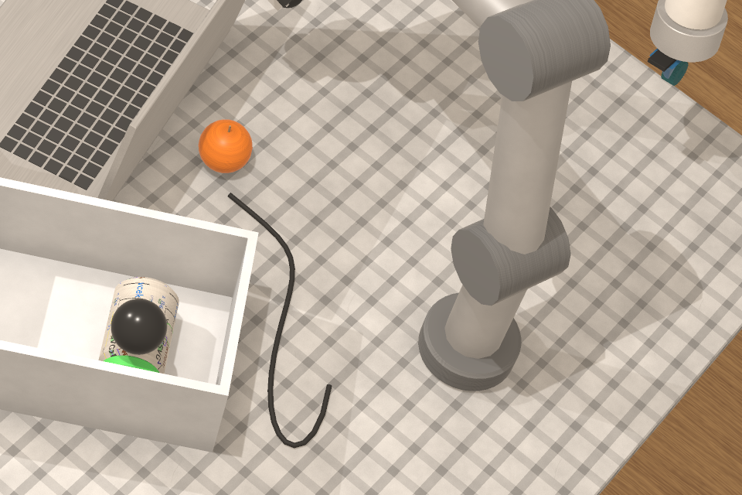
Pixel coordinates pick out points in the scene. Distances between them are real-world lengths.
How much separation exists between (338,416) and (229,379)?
7.17 inches

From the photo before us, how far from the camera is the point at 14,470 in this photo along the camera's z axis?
207.9 centimetres

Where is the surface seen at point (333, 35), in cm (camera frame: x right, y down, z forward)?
(-4.5, -25.5, 247.6)

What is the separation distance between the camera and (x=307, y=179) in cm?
235.0

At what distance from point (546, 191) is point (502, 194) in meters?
0.04

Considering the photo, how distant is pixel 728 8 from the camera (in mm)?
3787

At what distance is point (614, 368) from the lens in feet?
7.51

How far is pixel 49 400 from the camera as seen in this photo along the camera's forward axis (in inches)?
82.15

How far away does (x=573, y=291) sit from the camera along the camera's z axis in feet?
7.67

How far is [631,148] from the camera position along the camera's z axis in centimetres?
247.0

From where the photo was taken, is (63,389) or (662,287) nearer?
(63,389)

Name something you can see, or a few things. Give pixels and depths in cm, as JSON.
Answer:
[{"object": "laptop", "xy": [97, 84], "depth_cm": 235.0}]

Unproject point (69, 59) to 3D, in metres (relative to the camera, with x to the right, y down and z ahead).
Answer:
(-0.346, -0.216, 2.363)

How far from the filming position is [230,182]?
232.8 cm

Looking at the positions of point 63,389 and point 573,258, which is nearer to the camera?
point 63,389

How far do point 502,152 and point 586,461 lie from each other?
1.346 ft
